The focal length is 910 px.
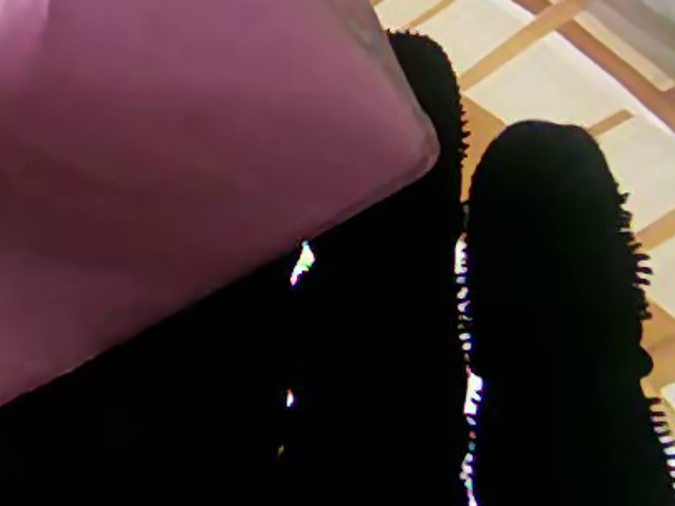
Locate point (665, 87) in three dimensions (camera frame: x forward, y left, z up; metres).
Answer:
(0.454, -0.149, 0.079)

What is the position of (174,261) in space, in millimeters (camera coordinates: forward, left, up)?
(98, 18, -1)

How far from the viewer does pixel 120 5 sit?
0.236 ft

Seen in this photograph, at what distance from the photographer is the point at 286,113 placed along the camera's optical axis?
8.4 centimetres

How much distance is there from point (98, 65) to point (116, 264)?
0.091ft

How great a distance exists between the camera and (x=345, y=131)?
0.288 ft

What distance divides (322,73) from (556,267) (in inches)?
1.83

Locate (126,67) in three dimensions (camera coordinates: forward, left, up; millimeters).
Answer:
(76, 18, 16)

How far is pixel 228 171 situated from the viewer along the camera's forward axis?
0.089m

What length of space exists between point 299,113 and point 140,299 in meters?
0.031

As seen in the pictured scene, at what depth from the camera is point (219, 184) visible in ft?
0.294

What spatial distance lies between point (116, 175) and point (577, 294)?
58mm

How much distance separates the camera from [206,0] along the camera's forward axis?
73 millimetres

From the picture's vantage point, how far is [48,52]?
74 millimetres

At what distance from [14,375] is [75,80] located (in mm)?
48

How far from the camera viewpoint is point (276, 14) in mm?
76

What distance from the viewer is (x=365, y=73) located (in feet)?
0.280
